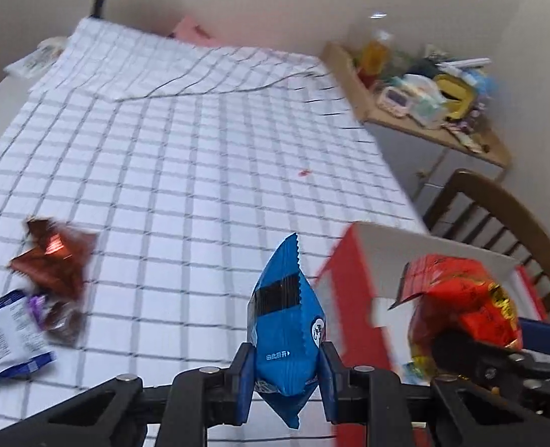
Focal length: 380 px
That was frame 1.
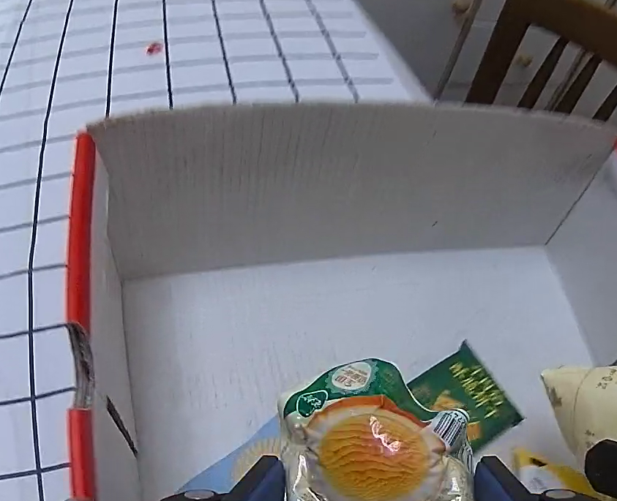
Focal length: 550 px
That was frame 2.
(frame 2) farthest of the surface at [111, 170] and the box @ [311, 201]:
The box @ [311, 201]
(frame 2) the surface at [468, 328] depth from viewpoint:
30.8cm
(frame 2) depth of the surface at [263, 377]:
27.3cm
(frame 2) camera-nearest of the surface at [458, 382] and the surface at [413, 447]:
The surface at [413, 447]
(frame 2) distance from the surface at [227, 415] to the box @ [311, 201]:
11.5cm
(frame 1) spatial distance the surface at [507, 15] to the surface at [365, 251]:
124.2cm
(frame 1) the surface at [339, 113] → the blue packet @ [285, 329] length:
78.4cm
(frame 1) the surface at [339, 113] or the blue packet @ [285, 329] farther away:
The surface at [339, 113]
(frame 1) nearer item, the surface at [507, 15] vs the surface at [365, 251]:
The surface at [365, 251]
